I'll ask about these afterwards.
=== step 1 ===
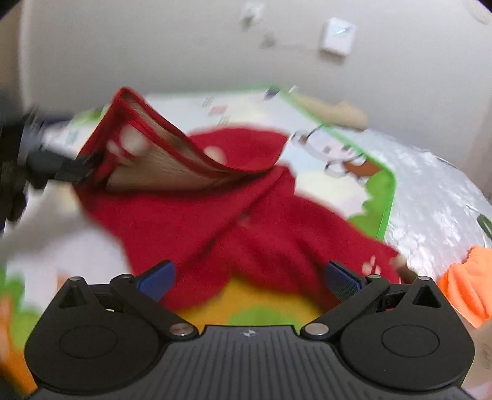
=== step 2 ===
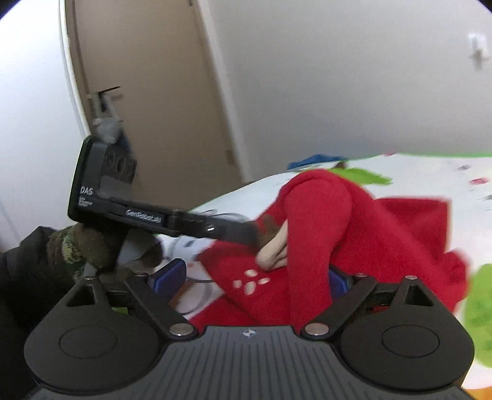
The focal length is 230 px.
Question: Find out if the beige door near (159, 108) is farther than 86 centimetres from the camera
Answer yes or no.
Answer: Yes

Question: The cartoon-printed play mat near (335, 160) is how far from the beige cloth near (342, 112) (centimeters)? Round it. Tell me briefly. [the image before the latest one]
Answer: Just about 46 centimetres.

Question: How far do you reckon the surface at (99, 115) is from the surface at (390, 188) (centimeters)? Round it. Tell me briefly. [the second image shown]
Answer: Roughly 146 centimetres in a straight line.

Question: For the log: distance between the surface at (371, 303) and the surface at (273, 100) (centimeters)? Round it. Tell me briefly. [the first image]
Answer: About 79 centimetres, straight-line.

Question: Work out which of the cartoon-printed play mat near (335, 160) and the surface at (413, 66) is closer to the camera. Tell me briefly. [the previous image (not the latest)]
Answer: The cartoon-printed play mat near (335, 160), it seems.

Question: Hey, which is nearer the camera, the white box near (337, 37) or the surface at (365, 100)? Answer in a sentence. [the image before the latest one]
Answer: The nearer one is the white box near (337, 37).

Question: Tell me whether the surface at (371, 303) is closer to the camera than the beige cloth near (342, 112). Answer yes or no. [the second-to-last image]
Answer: Yes

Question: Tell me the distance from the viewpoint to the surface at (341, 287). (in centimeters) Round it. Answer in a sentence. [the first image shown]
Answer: The depth is 10 centimetres.

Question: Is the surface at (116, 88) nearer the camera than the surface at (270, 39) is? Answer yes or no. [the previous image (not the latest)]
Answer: No

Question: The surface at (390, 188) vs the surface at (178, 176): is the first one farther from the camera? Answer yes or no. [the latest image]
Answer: No

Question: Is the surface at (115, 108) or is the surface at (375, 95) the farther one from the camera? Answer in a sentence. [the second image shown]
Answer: The more distant is the surface at (115, 108).

